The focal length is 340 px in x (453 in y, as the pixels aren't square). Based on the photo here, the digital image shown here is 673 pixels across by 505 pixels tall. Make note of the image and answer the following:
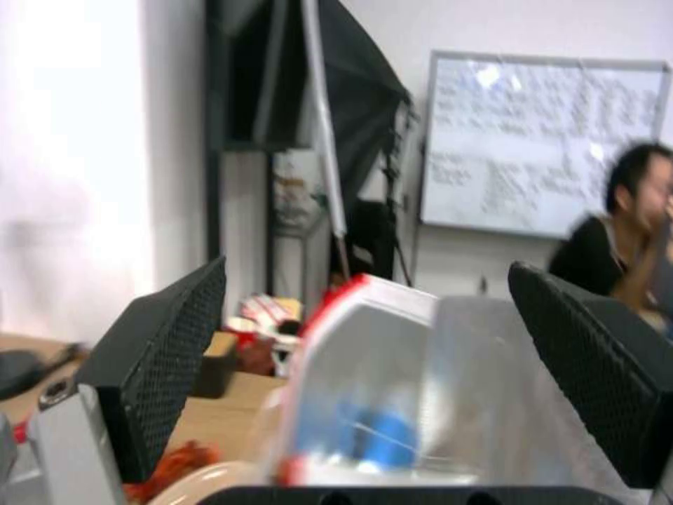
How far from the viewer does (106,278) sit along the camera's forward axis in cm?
77.4

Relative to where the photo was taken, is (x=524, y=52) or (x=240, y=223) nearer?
(x=240, y=223)

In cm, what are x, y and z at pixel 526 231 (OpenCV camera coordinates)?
(133.3, -12.2, 240.7)

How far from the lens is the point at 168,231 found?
0.85 meters

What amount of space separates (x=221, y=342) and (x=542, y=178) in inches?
93.08

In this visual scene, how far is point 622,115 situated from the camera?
7.342ft

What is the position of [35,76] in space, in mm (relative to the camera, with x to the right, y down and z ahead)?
(-676, -298, 744)

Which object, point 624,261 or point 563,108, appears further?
point 563,108

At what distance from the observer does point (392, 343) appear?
0.45m

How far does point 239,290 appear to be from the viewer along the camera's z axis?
1289 mm

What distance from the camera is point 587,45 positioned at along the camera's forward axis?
2289 mm

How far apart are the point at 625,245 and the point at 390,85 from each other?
104.2cm

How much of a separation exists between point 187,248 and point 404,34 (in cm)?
208.8

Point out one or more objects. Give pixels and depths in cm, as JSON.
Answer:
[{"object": "takeout bag", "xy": [379, 372], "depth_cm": 46.0}]

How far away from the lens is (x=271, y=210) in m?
1.42

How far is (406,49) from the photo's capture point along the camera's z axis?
2426 millimetres

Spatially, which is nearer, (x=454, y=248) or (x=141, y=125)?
(x=141, y=125)

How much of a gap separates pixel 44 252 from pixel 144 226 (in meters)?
0.28
